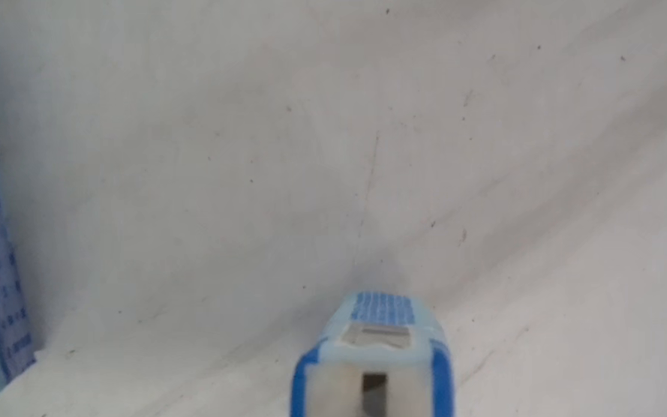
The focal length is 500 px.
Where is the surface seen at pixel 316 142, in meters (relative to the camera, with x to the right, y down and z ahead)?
(-0.004, -0.016, 0.142)

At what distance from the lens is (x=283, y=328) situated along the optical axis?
14.2 cm

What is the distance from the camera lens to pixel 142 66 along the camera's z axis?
131 mm

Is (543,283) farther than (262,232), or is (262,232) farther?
(543,283)

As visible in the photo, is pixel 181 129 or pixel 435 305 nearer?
pixel 181 129

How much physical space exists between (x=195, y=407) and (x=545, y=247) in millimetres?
118

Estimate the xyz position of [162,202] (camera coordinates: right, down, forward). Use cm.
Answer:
(-4.3, -0.1, 13.2)

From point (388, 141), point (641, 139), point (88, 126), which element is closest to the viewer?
point (88, 126)

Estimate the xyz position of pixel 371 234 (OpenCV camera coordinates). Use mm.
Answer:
(11, 8, 147)

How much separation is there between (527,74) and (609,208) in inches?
2.08

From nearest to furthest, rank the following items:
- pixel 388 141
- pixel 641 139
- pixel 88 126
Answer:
1. pixel 88 126
2. pixel 388 141
3. pixel 641 139

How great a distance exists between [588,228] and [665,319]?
1.97 inches

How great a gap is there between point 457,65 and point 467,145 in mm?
22

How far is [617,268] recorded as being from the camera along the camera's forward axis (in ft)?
0.559

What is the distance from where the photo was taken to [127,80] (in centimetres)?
13.0

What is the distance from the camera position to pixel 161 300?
0.133m

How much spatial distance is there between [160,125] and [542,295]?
0.412ft

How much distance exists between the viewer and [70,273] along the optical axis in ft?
0.417

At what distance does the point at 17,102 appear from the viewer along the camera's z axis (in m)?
0.124

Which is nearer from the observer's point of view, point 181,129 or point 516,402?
point 181,129

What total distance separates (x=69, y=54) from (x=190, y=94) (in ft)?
0.089

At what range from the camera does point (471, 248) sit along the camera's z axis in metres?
0.156

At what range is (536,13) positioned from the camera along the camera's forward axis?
16.0 centimetres
